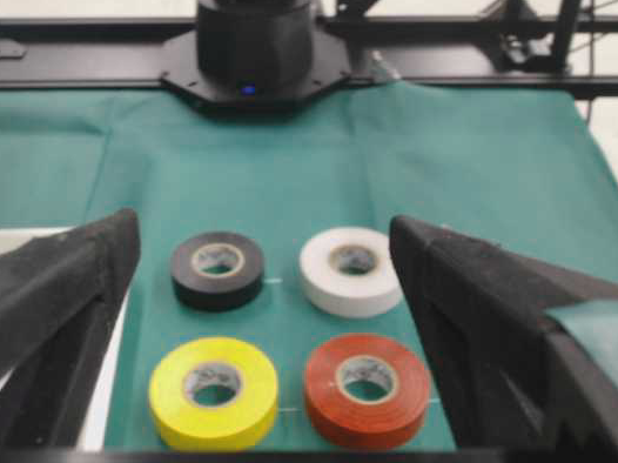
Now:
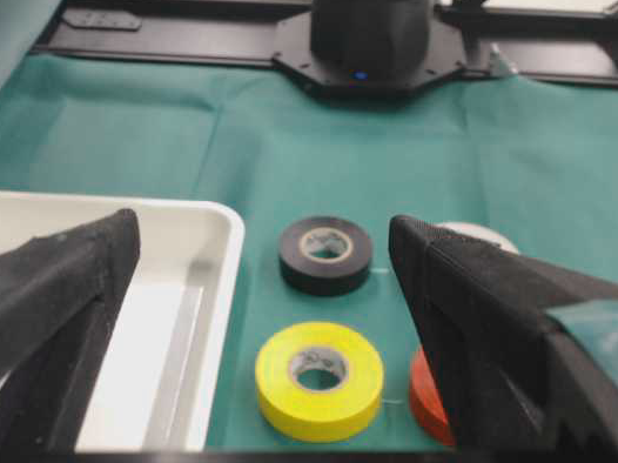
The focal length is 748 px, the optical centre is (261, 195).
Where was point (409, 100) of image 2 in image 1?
[297, 111]
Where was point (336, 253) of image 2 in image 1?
[229, 267]
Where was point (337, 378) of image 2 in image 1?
[233, 392]
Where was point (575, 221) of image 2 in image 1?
[459, 217]
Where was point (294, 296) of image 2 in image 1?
[187, 314]
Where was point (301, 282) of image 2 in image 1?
[194, 299]
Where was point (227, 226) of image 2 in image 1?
hidden
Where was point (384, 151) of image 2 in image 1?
[274, 162]
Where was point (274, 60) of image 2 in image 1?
[162, 80]
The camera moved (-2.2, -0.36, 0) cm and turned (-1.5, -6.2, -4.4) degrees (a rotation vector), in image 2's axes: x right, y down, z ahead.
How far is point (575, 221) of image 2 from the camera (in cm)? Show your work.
Same point in image 1: (459, 217)
Lens distortion: small
With the camera's turn undone = (459, 217) rotated by (1.5, 6.2, 4.4) degrees = (547, 217)
Shift in x = 547 − 575 = -28 px
Pixels from centre = 547 − 261 = 286 px
Depth = (focal length × move right − pixels from centre × move ahead) / shift = (748 × (-2.2) − 286 × 0) / (-28) = (-1645.6 − 0) / (-28) = -1645.6 / (-28) = 58.8 cm
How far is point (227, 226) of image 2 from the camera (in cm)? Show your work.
Same point in image 1: hidden, so can't triangulate
Depth ≈ 54.1 cm
